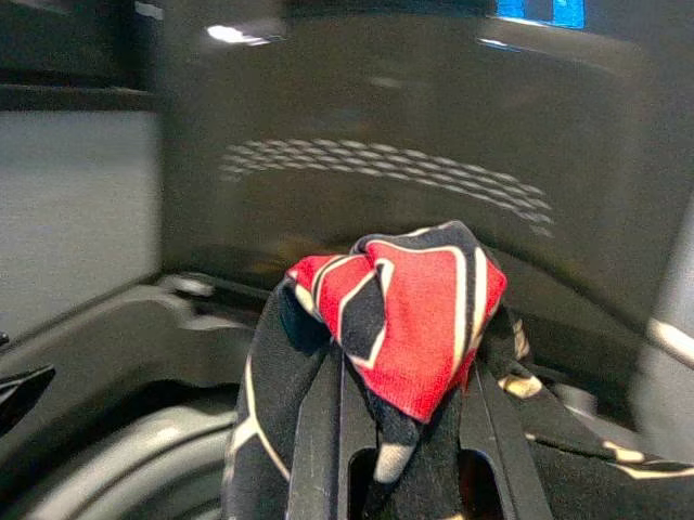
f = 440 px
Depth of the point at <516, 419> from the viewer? roughly 3.0 inches
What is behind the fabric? a dark, shiny panel with a curved pattern of light marks
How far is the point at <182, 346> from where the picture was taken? roughly 14.8 inches
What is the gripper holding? It is holding a bunched-up dark cloth with red patches and cream lines.
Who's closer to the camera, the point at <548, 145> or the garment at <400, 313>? the garment at <400, 313>
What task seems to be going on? moving laundry at a washing machine
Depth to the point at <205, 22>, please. roughly 13.2 inches
